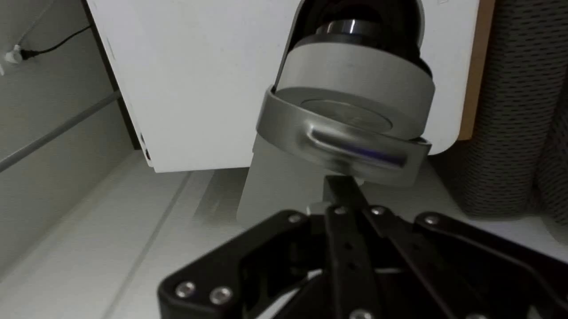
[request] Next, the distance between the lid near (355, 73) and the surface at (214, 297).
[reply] 5.0 inches
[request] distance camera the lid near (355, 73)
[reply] 6.5 inches
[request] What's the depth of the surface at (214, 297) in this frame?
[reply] 3.4 inches
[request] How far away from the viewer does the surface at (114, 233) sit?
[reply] 35.3 inches
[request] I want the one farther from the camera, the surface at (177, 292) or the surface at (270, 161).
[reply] the surface at (270, 161)
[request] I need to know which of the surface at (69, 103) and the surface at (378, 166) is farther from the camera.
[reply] the surface at (69, 103)
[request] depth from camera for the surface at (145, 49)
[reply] 23.4 inches
